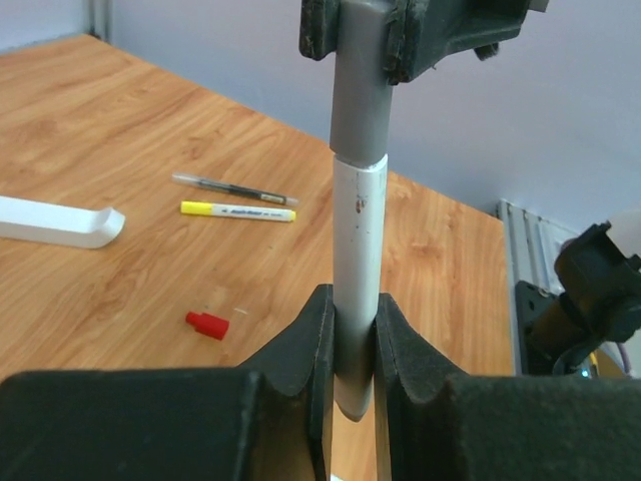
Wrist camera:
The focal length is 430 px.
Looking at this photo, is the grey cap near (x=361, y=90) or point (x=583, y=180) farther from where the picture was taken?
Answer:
It's point (x=583, y=180).
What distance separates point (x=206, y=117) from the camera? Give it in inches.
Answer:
It's roughly 24.2in from the lens.
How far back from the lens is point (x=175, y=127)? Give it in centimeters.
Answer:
Close to 57.4cm.
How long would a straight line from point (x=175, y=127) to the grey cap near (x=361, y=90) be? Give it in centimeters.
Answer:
Looks like 54.2cm.
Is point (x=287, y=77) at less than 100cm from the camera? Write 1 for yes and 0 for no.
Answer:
1
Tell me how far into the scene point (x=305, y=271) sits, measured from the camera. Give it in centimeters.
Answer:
I'd say 44.8cm.
